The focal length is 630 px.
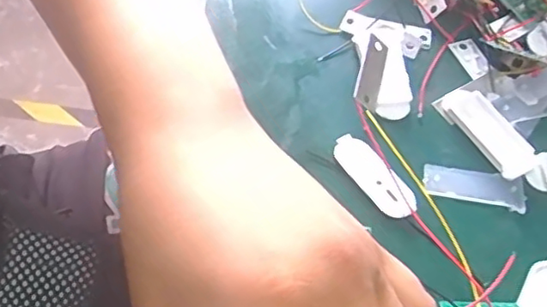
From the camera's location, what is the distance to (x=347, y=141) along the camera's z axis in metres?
0.318

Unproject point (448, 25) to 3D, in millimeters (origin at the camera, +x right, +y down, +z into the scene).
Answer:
(102, -75, 372)

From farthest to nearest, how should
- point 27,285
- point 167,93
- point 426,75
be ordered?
point 426,75 > point 27,285 > point 167,93

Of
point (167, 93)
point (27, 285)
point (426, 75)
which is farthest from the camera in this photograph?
point (426, 75)

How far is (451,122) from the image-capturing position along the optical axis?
33.6 centimetres

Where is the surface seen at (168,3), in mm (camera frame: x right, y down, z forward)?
(-49, -70, 292)

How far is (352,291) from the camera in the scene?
20.0cm

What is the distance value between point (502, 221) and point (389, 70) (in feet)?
0.320

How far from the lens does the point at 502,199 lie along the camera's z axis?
31.0 centimetres

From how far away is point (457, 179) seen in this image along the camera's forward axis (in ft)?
1.030

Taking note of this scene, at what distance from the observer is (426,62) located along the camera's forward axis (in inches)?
14.27

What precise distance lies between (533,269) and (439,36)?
0.477 feet

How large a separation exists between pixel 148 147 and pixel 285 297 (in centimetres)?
8.0

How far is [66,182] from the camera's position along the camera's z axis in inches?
17.14

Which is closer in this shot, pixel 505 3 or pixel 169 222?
pixel 169 222

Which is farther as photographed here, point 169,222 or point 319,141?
point 319,141

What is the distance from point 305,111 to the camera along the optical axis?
13.08 inches

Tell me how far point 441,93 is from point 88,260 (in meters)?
0.206

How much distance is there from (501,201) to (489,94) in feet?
0.210

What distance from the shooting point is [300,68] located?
350 millimetres

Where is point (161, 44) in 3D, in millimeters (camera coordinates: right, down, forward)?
(-48, -47, 267)

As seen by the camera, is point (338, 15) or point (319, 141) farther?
point (338, 15)

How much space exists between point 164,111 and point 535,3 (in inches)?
9.90
